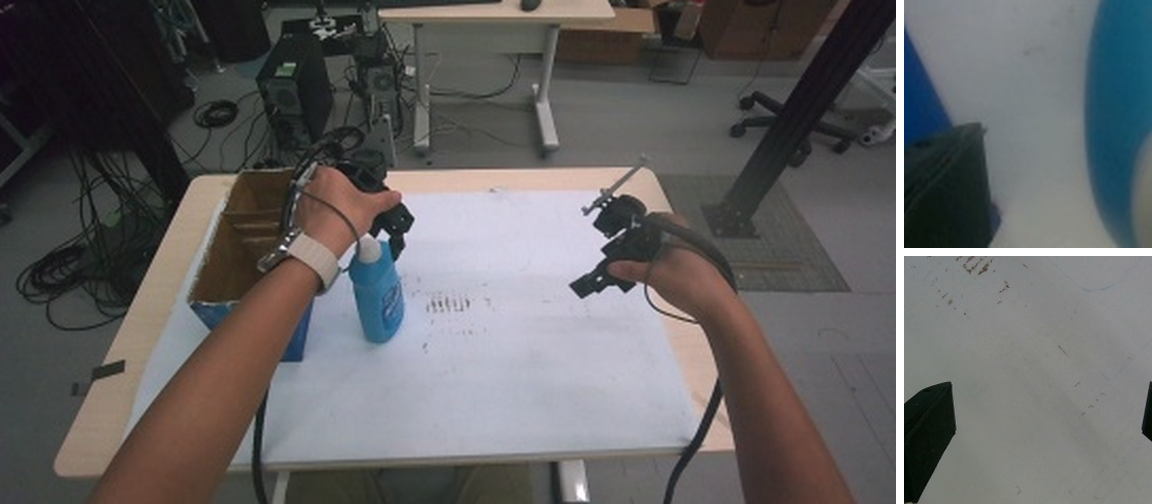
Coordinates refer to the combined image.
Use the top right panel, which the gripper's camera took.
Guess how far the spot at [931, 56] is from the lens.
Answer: 0.284 meters
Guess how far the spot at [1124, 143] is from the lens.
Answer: 0.100 meters
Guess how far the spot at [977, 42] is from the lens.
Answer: 0.277 meters
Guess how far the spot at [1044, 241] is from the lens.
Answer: 0.308 meters
